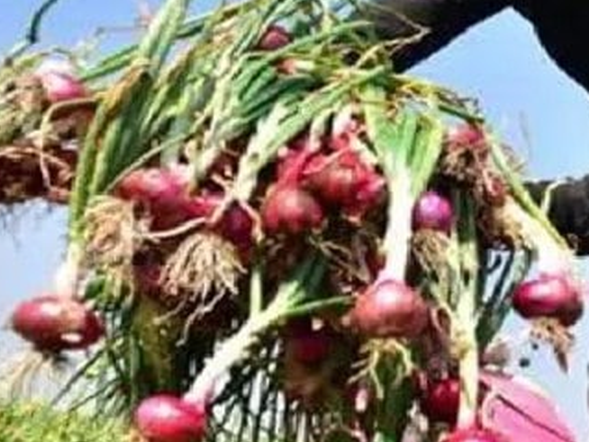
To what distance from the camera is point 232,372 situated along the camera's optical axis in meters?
2.54

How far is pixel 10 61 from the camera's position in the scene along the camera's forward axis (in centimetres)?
249

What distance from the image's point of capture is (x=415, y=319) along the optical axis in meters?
2.21

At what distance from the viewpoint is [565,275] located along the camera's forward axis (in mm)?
2414

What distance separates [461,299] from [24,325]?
1.77ft

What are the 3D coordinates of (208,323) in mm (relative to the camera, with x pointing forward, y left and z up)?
(2480, 112, -134)

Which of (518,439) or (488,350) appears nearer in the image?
(488,350)

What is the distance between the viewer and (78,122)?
2.43 metres

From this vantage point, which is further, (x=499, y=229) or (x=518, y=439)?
(x=518, y=439)

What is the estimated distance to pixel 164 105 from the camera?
96.2 inches

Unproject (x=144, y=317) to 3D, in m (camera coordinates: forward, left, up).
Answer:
(2.41, 0.19, -0.12)

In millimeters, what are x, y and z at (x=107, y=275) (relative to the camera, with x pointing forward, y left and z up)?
(2324, 229, -67)

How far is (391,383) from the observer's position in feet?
7.63

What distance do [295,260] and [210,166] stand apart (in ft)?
0.53

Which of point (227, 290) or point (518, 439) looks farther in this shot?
point (518, 439)

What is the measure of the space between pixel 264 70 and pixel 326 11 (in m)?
0.26

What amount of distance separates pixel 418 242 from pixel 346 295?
0.11 m

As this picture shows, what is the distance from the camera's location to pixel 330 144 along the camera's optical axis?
243 centimetres

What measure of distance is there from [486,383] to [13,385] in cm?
60

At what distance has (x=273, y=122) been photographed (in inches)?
94.4

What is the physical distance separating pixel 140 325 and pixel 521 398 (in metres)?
3.14
